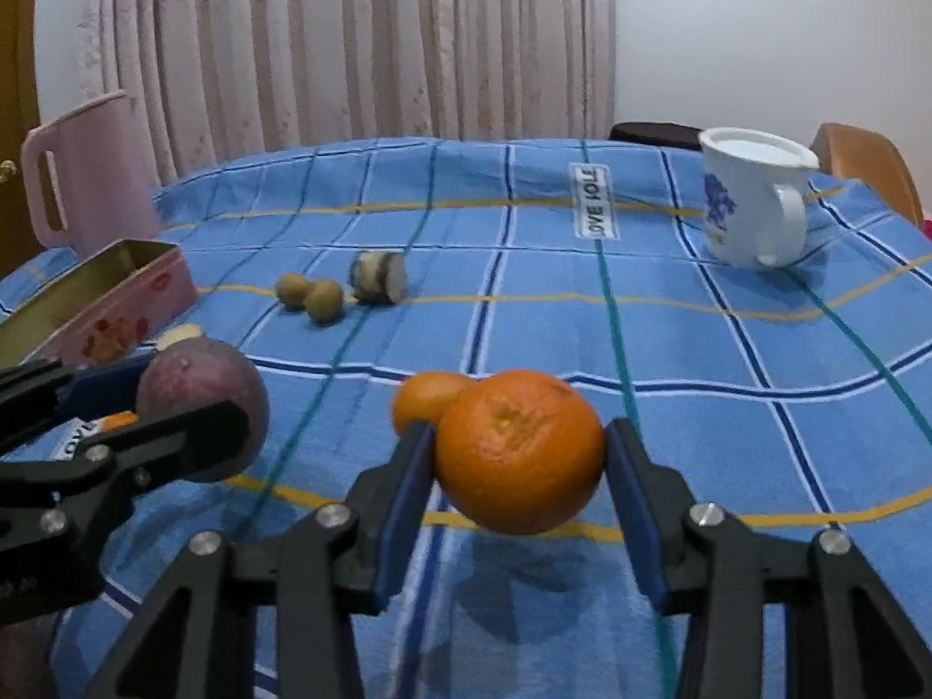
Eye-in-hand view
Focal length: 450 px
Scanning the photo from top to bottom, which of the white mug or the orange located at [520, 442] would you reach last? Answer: The orange
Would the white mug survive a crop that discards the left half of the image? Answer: Yes
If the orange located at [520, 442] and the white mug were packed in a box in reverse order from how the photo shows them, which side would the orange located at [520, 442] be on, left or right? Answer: Right
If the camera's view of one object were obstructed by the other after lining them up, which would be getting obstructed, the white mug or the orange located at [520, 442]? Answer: The white mug
